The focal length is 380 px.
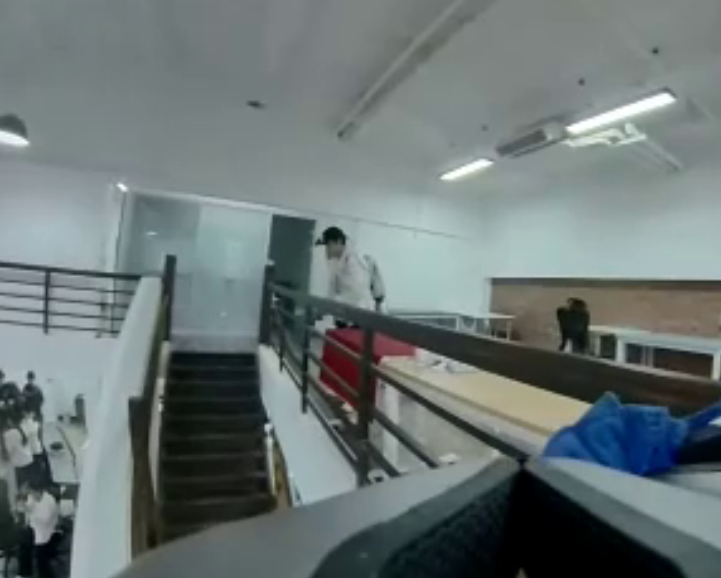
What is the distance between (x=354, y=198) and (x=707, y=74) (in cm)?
526.7

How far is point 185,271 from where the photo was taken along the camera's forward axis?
7298 millimetres

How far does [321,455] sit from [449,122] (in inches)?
171.81

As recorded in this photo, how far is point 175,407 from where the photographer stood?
4.932 meters

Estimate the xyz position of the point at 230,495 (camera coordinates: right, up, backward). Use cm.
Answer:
(-154.4, -222.9, -417.9)

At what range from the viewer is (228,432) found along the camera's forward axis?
15.834 ft

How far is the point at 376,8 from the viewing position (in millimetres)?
3116

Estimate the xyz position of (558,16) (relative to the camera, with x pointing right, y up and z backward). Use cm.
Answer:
(143.1, 227.9, -237.4)

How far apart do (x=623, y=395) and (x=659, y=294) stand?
431.0cm

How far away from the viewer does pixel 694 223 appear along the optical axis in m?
3.062

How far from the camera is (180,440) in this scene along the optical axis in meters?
4.587

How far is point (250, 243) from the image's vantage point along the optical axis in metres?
7.692

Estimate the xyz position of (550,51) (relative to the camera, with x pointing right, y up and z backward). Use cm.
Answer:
(160.6, 225.9, -284.4)

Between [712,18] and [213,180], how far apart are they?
6.323m

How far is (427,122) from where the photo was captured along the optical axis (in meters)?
5.029

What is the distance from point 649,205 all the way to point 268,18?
190.83 inches

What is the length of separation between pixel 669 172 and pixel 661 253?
1.034 m

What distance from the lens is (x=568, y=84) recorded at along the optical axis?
3.217 m
